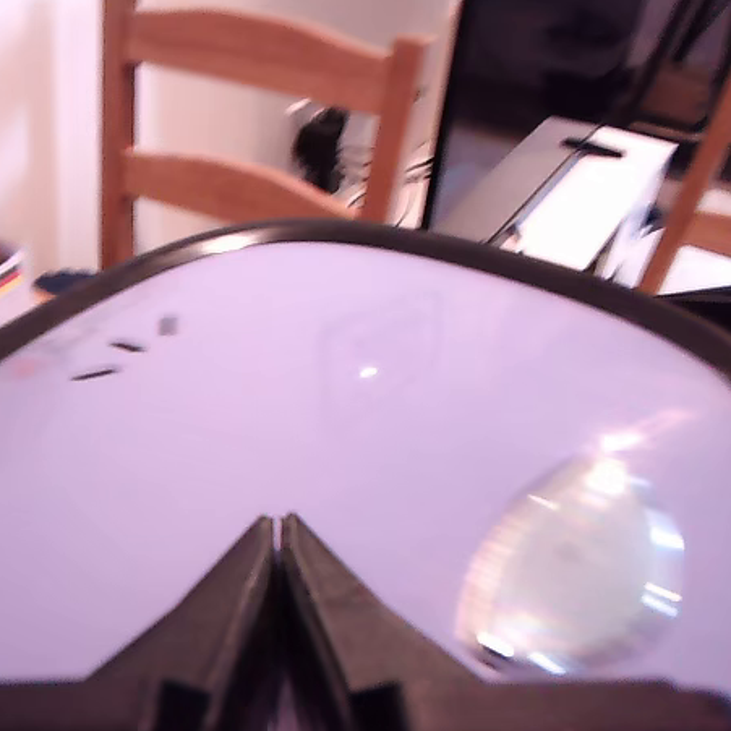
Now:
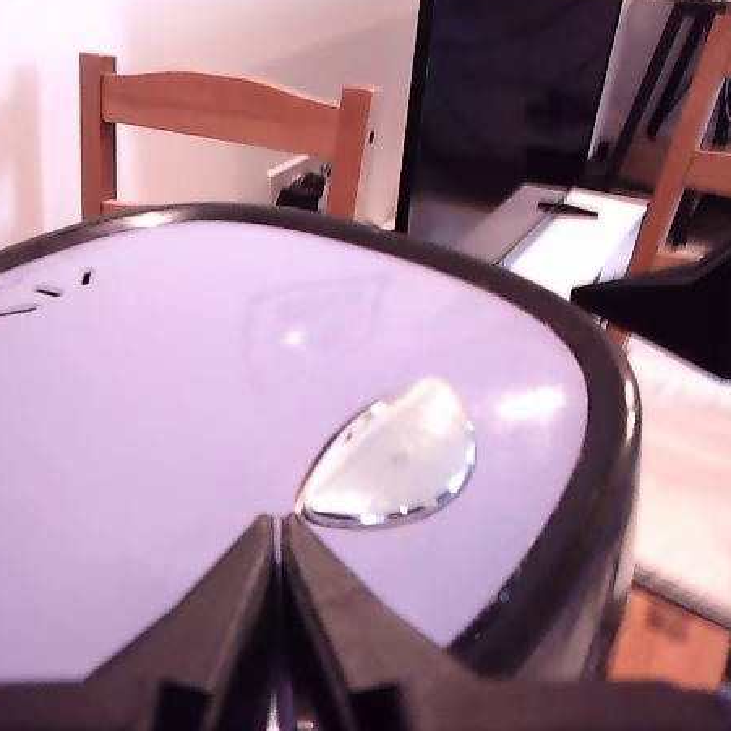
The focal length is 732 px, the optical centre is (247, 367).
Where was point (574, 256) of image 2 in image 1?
[602, 201]
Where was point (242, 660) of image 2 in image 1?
on the gripper
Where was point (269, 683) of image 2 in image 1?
on the gripper
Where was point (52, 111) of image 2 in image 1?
[67, 48]
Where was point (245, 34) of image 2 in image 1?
out of view
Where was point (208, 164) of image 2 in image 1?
[227, 102]
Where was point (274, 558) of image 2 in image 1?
on the gripper
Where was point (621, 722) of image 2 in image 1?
on the gripper
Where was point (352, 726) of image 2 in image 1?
on the gripper
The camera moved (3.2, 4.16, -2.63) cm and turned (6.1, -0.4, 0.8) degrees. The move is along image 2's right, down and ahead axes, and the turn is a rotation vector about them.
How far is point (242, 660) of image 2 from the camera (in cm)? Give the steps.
Same point in image 1: it moves with the camera, so can't triangulate
Depth ≈ 9.2 cm
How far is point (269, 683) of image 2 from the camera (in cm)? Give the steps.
Same point in image 1: it moves with the camera, so can't triangulate
Depth ≈ 11.2 cm
